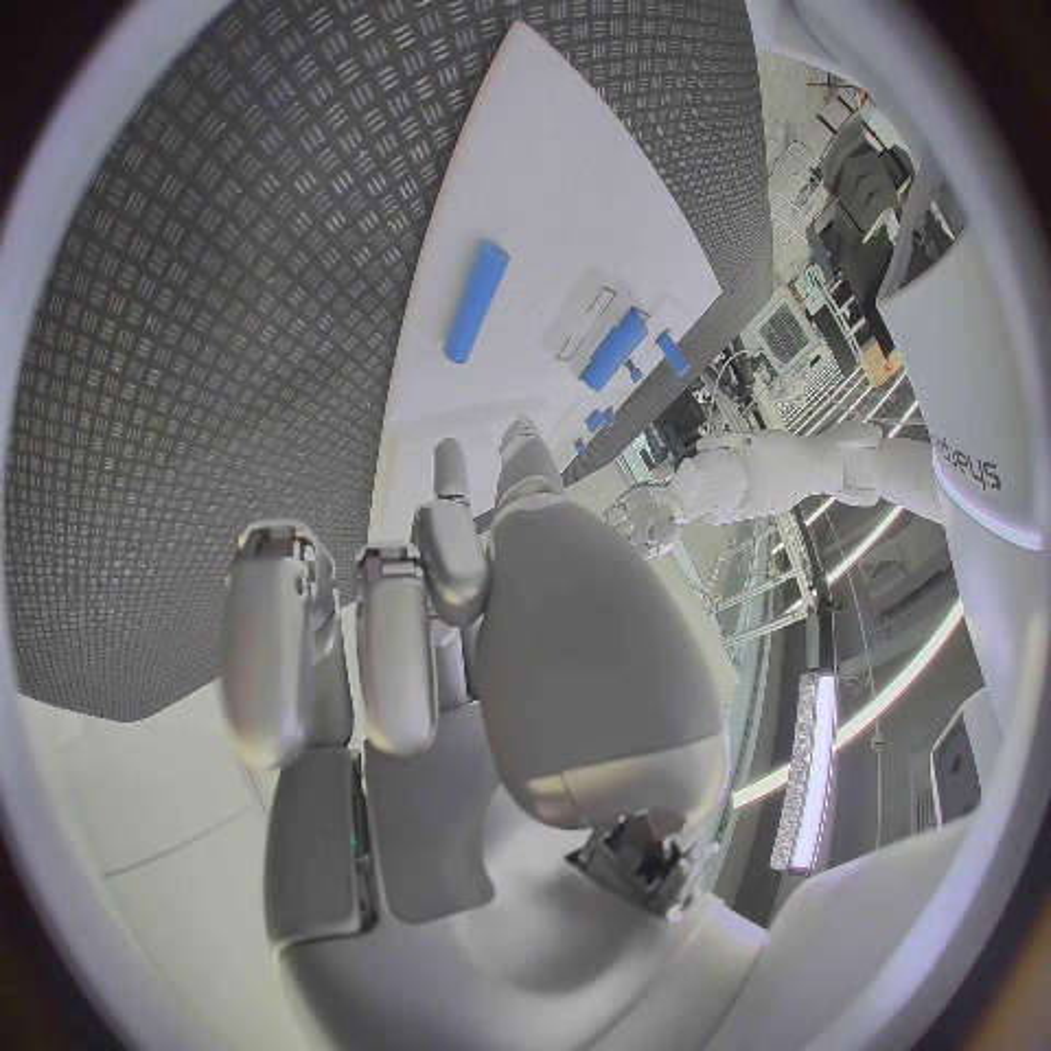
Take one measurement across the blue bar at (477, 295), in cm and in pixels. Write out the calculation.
Actual size: about 4.8 cm
Edges: (454, 362), (496, 244)
Apparent size = sqrt((496 - 454)^2 + (362 - 244)^2) = 125 px
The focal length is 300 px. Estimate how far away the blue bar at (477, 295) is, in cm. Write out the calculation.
Distance = focal length * actual size / apparent size = 300 * 4.8 / 125 = 11.5 cm
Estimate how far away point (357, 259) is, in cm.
8.8
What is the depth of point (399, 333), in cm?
13.1
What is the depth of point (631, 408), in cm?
48.0
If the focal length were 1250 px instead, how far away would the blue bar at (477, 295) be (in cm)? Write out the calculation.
Distance = focal length * actual size / apparent size = 1250 * 4.8 / 125 = 48.0 cm
